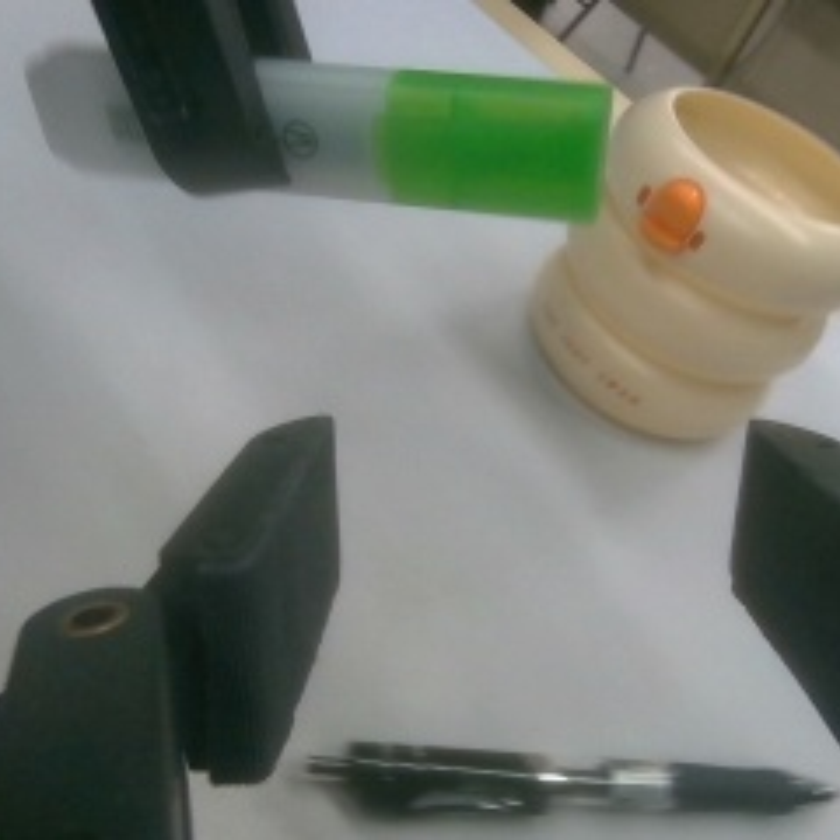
Nudging the cream holder located at (694, 288) so it sits nearer the image's vertical centre line means moving it which way, left or right? Format: JSON -> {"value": "left"}
Where should a text box go to avoid covering the cream holder located at (694, 288), right or left? Format: JSON -> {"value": "left"}
